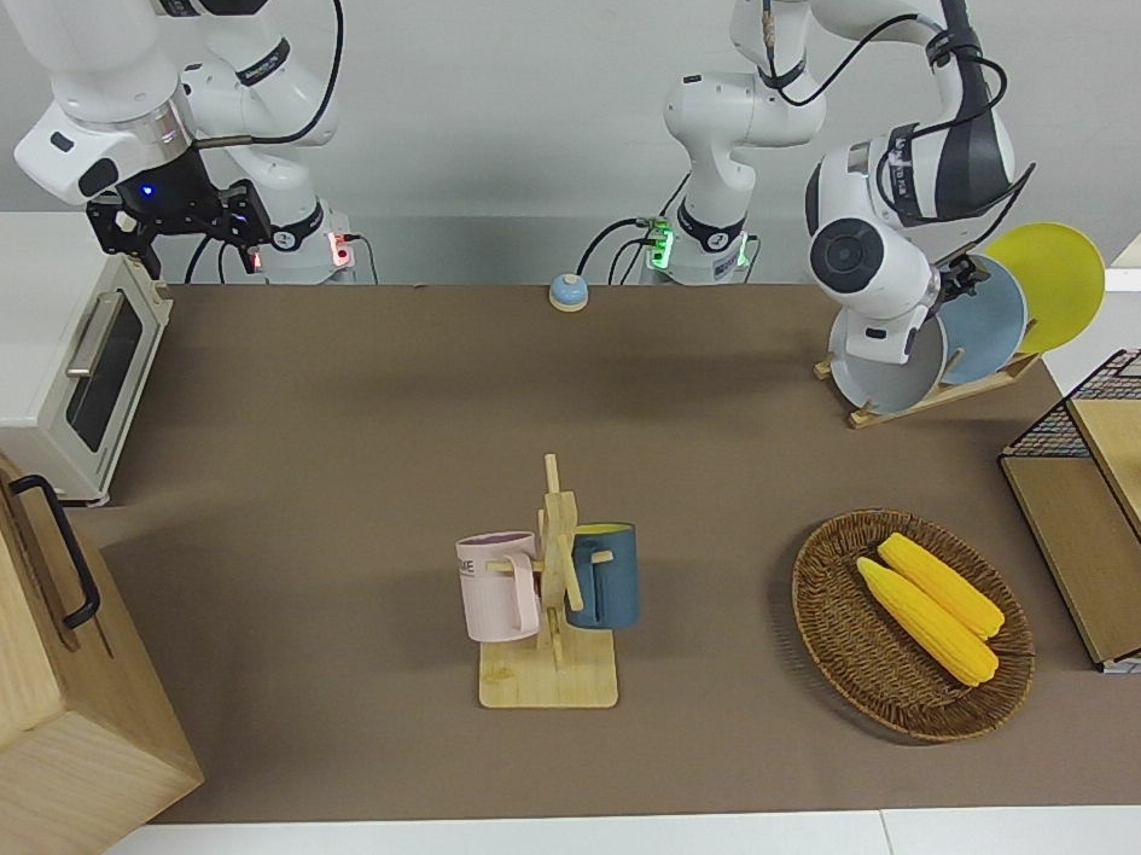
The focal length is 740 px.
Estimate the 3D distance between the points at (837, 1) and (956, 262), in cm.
32.9
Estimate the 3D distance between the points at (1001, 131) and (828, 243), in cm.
17.8
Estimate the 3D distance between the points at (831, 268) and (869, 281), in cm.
3.8
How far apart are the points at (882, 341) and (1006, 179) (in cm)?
20.3
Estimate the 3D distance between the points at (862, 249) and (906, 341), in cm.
16.7
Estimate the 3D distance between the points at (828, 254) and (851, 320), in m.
0.155
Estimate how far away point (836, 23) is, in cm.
79.9
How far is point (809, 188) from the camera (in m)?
0.792
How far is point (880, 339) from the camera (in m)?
0.835
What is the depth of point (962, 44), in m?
0.708
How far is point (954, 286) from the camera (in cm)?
90.6
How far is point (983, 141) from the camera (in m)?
0.678
